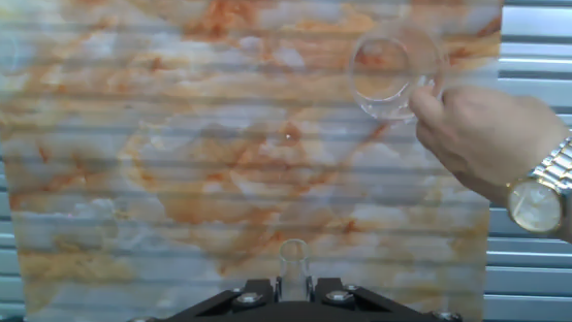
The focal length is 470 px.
Length of the straight line joining the spot at x=261, y=230 and the spot at x=497, y=58? Report lengths in inches. Answer: 13.8 inches
Distance of the spot at x=32, y=237 from the lens? Report lengths in inches. Answer: 24.2 inches
The spot at x=154, y=158 — depth? Report lengths in inches. Answer: 22.9 inches
The spot at x=261, y=230 is how far from the camera? Report lengths in inches. Answer: 23.4 inches
Can you tell me which is farther away, the spot at x=51, y=142 or the spot at x=433, y=125? Answer: The spot at x=51, y=142
How far away does the spot at x=497, y=58 sit from the point where this was shot? Report lengths in inches. Answer: 21.1 inches
Is the spot at x=119, y=140 at less than 40 inches from the camera? Answer: Yes
